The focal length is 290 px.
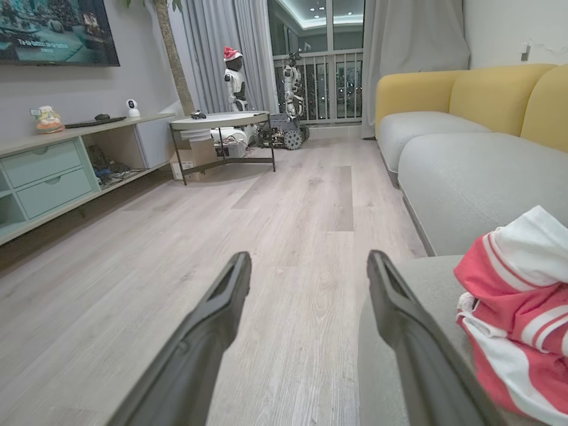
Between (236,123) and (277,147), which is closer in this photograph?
(236,123)

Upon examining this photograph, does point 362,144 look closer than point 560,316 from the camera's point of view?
No

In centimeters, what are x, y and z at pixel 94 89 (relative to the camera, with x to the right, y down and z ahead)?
(-135.2, -88.7, 219.5)

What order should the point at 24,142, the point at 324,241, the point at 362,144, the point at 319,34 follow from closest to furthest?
the point at 324,241 < the point at 24,142 < the point at 362,144 < the point at 319,34

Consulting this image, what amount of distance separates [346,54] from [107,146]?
9.356 feet

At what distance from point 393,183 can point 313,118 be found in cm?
229.9

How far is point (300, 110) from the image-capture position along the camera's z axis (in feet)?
10.974

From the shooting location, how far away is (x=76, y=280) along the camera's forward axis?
1.266m

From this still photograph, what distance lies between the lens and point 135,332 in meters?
0.939

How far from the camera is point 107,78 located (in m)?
2.295

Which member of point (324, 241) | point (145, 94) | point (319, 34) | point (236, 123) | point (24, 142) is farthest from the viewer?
point (319, 34)

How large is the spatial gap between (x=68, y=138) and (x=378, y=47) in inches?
119.33

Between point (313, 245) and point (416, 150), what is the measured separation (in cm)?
67.4

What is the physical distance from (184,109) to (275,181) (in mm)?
1360

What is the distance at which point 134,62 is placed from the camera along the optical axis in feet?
8.407

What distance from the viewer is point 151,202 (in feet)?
6.900

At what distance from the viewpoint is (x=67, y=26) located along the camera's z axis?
6.242 ft

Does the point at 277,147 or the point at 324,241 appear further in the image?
the point at 277,147

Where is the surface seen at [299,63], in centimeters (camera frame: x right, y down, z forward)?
(18.8, -175.4, 346.9)

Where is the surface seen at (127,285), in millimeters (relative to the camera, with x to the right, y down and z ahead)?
(-599, 280, 1182)

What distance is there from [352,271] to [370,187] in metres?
0.958

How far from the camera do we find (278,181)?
2.207 m

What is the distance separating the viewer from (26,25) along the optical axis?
167.2cm
